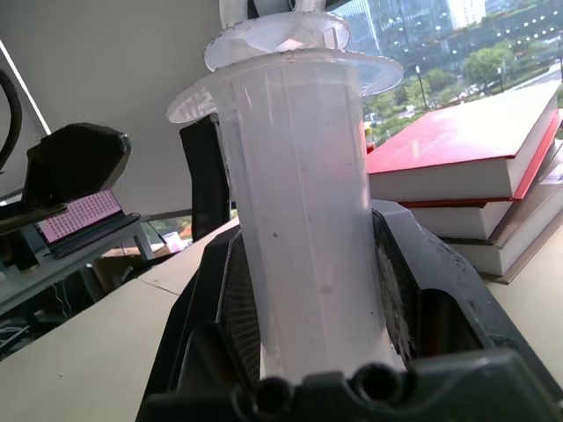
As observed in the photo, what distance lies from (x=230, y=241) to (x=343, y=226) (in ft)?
0.089

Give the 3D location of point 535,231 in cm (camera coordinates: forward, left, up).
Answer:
(32.0, -24.0, -2.0)

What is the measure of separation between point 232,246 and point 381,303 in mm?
39

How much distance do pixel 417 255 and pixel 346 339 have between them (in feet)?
0.101

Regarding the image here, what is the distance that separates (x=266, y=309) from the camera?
0.287 ft

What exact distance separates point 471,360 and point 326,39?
7.2 cm

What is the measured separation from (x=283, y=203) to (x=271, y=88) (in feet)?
0.080

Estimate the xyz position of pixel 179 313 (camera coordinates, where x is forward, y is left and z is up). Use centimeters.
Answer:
(6.7, 1.9, -2.0)

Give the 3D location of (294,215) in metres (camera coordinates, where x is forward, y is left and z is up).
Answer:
(0.076, -0.004, -0.001)

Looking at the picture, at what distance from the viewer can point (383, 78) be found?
0.284 ft

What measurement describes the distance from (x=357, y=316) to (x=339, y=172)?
35 millimetres

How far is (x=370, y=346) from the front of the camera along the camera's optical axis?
3.41 inches

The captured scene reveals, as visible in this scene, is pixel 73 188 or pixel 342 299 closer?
pixel 342 299

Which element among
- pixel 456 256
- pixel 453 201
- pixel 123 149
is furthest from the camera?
pixel 453 201

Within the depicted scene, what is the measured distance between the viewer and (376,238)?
8.5 centimetres

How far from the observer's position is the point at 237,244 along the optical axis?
0.279 ft

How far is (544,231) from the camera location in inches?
13.09

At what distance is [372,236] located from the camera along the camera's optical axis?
84 mm

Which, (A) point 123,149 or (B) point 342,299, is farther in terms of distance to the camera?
(A) point 123,149

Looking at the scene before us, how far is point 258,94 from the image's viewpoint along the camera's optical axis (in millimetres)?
73

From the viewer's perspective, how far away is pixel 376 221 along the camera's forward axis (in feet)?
0.278

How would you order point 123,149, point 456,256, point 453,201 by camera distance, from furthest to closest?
1. point 453,201
2. point 123,149
3. point 456,256

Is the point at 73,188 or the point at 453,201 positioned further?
the point at 453,201
